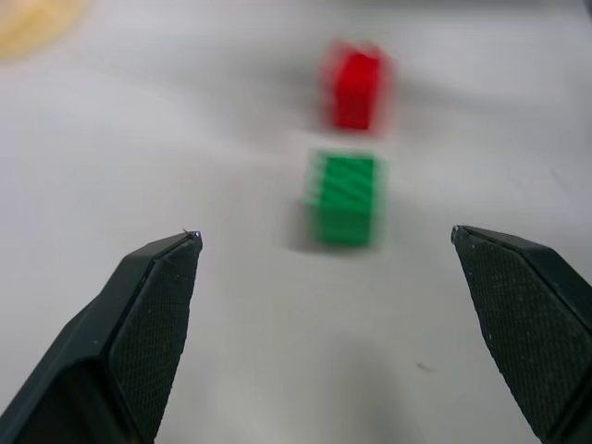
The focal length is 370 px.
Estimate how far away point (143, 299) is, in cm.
6.6
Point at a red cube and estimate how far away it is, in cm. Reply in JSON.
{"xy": [355, 85], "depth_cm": 19.3}
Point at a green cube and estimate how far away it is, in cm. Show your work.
Position in the image: (346, 197)
Opposite edges: (341, 246), (345, 153)
Apparent size = √((345 - 341)² + (246 - 153)²) = 93 px
Actual size ≈ 4.4 cm
Distance from the camera = focal length · actual size / apparent size = 370 · 4.4 / 93 = 17.5 cm
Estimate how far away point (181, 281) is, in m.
0.084
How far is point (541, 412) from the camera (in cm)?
6.6
